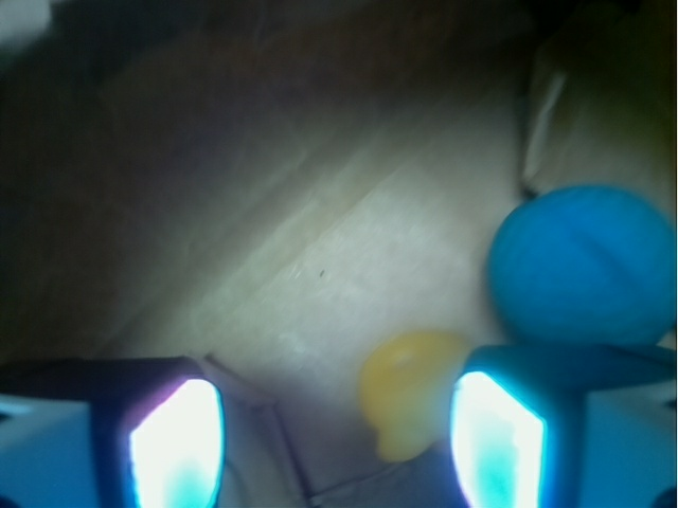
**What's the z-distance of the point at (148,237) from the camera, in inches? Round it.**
4 inches.

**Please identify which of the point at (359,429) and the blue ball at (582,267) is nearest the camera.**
The blue ball at (582,267).

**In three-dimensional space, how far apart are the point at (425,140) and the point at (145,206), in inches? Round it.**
3 inches.

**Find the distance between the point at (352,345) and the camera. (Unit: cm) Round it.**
10 centimetres.

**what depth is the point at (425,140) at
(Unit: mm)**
113 millimetres.

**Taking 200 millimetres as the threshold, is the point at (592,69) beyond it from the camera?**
No.

